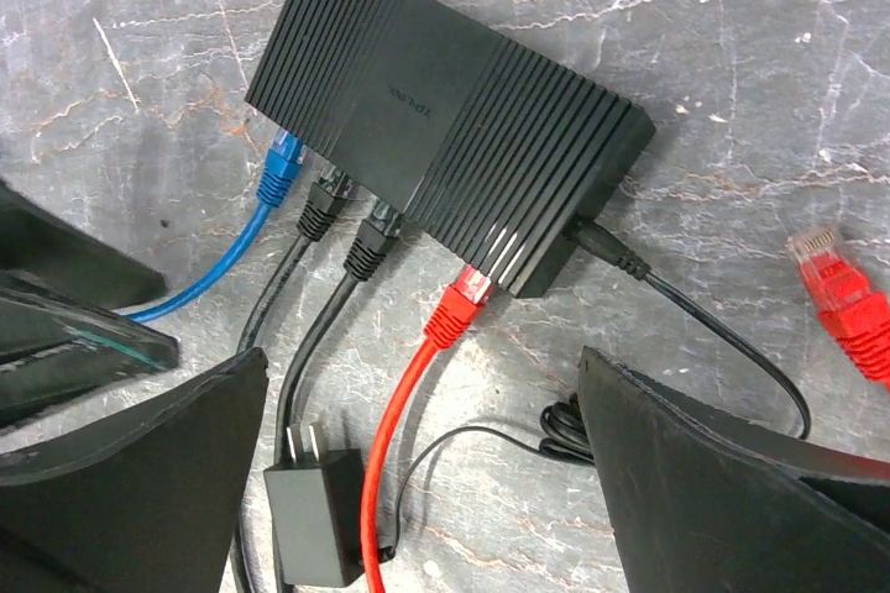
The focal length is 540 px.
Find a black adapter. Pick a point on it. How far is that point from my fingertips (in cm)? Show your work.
Where the fingertips would meet: pixel (420, 360), depth: about 14.9 cm
Black adapter: pixel (313, 482), depth: about 21.1 cm
Forward = object depth - fingertip depth = 21.1 - 14.9 = 6.2 cm
Right of the fingertips: about -4.3 cm
Down from the fingertips: about 5.6 cm
Total distance = sqrt(forward^2 + right^2 + down^2) = sqrt(6.2^2 + (-4.3)^2 + 5.6^2) = 9.4 cm
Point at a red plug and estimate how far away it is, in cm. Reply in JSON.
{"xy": [854, 314], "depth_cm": 13.9}
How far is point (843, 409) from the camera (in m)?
0.150
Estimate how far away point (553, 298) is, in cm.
18.7
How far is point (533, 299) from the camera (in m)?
0.190
